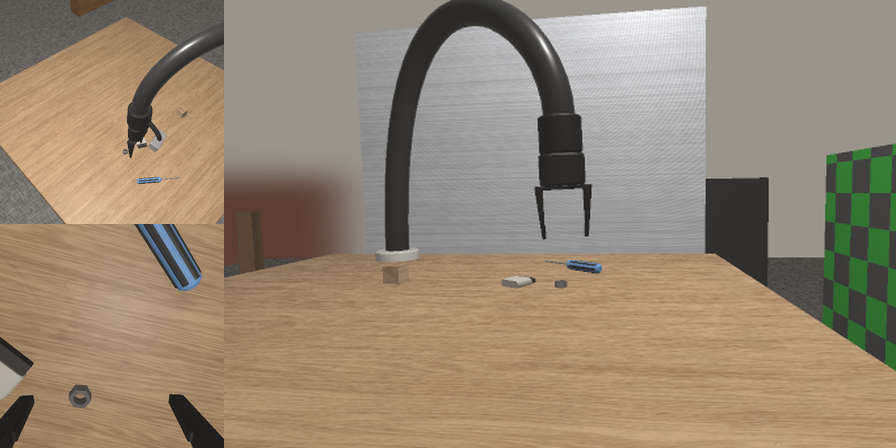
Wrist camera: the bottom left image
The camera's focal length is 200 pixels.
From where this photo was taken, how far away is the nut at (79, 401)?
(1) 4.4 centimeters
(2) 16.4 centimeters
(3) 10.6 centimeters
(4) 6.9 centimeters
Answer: 2
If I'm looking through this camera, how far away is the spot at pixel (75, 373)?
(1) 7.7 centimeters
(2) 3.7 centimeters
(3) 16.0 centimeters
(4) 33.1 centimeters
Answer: 3
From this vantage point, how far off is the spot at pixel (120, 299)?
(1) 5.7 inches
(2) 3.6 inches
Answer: 1
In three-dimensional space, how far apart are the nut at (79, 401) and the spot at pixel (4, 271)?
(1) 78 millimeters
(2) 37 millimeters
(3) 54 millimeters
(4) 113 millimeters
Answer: 4
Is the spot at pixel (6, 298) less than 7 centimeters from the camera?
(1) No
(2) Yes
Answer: 1
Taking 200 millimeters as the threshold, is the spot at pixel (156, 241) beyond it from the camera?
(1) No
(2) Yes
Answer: 1
